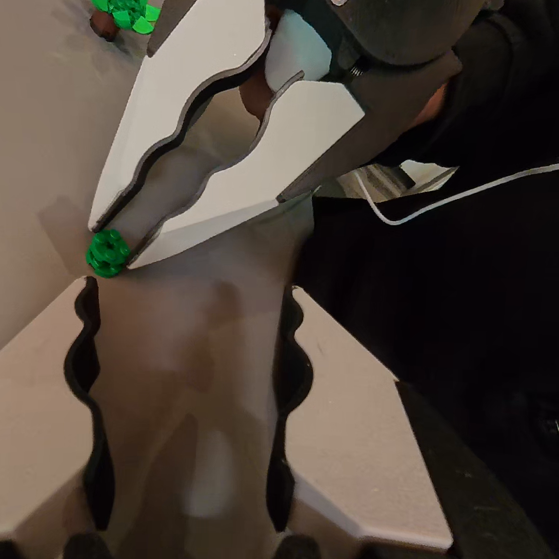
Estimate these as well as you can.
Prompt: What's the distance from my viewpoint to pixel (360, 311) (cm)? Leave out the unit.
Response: 24.1

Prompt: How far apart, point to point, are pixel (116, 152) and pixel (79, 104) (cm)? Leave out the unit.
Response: 7.3

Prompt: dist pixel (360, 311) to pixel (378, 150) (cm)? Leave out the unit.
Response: 10.3

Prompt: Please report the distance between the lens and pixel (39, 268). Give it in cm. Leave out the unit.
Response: 14.1

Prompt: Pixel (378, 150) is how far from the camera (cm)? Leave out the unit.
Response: 16.1

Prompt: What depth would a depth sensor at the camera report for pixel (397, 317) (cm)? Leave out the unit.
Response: 22.8

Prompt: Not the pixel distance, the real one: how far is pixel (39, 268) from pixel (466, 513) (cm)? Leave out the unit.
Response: 14.5

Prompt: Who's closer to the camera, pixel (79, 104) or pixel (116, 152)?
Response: pixel (116, 152)

